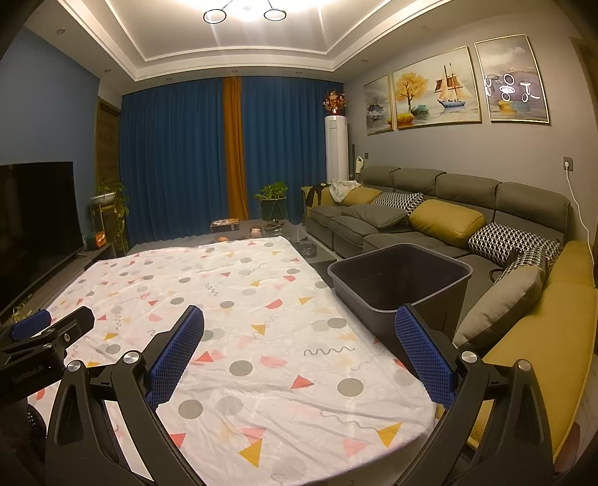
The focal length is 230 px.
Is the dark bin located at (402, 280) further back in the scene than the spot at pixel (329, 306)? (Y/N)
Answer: Y
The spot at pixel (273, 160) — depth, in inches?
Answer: 132 inches
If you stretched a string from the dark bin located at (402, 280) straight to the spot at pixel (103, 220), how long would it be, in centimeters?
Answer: 267 centimeters
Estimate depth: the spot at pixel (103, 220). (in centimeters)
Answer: 182 centimeters
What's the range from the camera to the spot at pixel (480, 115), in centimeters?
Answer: 132 centimeters
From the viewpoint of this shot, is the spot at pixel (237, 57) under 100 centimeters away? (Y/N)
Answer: N
